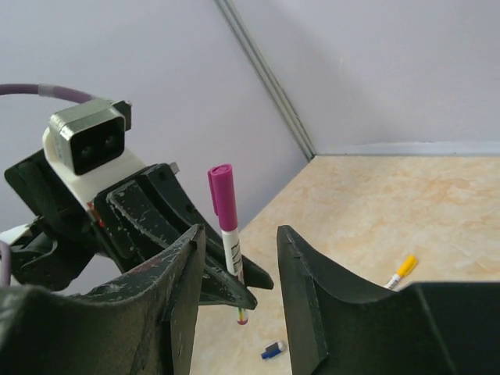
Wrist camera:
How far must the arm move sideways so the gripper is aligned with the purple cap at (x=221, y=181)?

left by 0.5 inches

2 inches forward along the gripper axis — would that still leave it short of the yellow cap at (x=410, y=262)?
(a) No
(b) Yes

(b) Yes

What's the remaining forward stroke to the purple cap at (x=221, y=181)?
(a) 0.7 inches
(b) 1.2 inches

(b) 1.2 inches

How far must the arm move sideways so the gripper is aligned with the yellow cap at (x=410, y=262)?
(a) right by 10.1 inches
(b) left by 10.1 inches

(a) right by 10.1 inches

